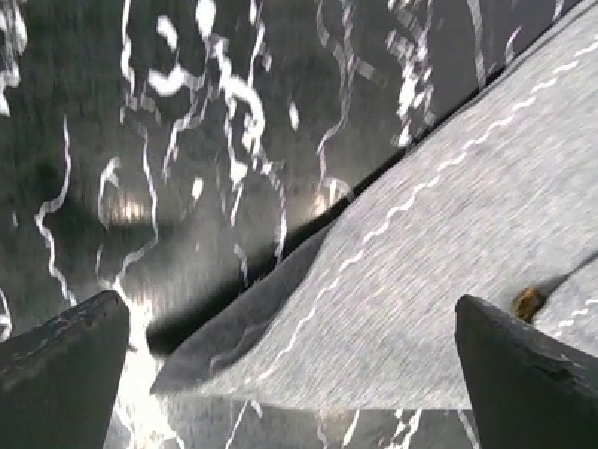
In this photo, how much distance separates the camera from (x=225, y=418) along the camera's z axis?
0.276 metres

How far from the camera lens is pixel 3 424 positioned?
86 millimetres

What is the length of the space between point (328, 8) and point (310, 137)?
0.064 metres

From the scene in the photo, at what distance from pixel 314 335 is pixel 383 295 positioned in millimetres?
46

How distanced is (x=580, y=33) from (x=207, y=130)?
261mm

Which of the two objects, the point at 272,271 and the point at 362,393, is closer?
the point at 272,271

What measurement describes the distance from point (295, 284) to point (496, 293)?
0.141 m

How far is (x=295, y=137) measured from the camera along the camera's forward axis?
0.282m

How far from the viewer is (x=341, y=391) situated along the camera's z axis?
0.997 feet

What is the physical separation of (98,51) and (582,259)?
12.87 inches

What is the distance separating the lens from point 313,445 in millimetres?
301

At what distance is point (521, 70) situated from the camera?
349 mm

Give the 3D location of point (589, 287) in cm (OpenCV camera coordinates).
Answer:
(19.8, 4.3, 39.0)

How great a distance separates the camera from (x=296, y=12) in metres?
0.278

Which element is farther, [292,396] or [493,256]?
[493,256]

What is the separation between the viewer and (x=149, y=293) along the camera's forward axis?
254mm

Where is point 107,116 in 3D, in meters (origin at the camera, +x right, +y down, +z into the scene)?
(-0.079, -0.045, 0.241)

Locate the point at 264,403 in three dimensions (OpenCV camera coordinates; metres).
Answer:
(-0.017, 0.088, 0.285)

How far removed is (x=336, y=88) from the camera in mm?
291

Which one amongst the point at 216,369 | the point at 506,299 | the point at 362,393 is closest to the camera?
the point at 216,369

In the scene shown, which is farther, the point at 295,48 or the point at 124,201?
the point at 295,48

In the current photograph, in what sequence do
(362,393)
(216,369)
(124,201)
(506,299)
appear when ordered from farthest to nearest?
(506,299)
(362,393)
(216,369)
(124,201)

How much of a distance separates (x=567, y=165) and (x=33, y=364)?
0.360 metres
